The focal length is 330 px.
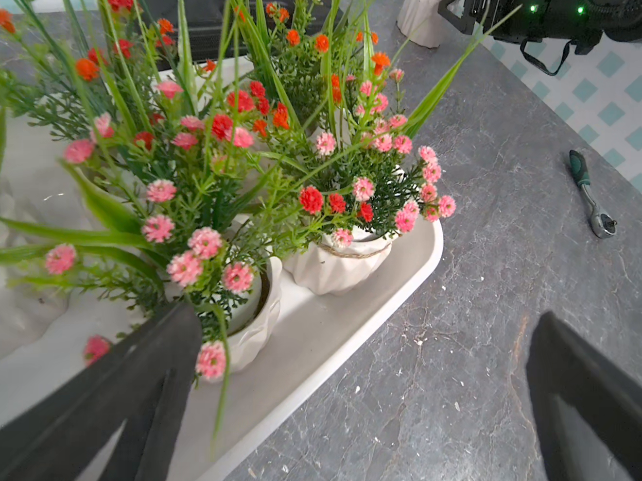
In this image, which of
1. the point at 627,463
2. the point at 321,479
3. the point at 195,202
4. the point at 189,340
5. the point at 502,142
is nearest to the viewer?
the point at 627,463

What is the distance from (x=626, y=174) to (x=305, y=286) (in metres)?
0.653

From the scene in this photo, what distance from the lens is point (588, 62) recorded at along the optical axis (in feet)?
1.799

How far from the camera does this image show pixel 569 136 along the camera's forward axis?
579mm

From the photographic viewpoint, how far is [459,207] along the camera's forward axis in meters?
0.408

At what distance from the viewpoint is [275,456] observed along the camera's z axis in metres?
0.240

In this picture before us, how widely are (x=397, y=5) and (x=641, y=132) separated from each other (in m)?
0.488

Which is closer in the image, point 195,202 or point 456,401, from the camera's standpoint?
point 195,202

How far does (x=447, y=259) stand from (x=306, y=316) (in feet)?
0.589

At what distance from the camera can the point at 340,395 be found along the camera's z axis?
0.277 metres

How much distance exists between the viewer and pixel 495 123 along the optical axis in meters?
0.525

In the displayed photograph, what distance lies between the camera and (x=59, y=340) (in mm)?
240

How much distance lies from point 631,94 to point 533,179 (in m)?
0.254

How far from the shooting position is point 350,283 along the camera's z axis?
261 mm

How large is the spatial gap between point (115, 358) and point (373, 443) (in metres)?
0.246

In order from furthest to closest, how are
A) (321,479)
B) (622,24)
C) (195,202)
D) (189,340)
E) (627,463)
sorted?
(622,24) → (321,479) → (195,202) → (189,340) → (627,463)

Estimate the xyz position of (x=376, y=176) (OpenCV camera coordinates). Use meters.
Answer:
(0.034, -0.037, 0.197)

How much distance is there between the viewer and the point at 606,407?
2.53 inches

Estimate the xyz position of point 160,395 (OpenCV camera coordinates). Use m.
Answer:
(-0.039, 0.036, 0.083)

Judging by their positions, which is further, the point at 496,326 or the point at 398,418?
the point at 496,326

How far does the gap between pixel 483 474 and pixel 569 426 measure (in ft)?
0.822

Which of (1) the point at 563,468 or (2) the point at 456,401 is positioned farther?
(2) the point at 456,401

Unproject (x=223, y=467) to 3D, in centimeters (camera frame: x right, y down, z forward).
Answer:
(-5.3, 11.7, 18.5)
